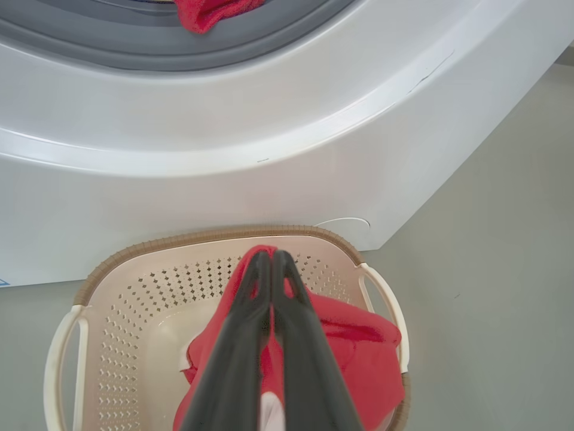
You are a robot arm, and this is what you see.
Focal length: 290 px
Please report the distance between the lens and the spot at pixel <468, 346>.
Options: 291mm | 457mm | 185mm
457mm
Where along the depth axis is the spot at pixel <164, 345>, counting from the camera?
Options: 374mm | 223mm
374mm
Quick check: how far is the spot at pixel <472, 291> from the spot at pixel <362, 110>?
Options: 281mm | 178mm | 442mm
442mm
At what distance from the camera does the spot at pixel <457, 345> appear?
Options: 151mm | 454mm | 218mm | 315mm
454mm
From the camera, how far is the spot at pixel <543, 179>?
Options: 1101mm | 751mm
751mm
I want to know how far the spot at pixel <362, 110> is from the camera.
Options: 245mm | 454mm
245mm
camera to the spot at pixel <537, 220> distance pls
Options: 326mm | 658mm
658mm
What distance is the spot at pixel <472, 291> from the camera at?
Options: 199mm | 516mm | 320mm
516mm
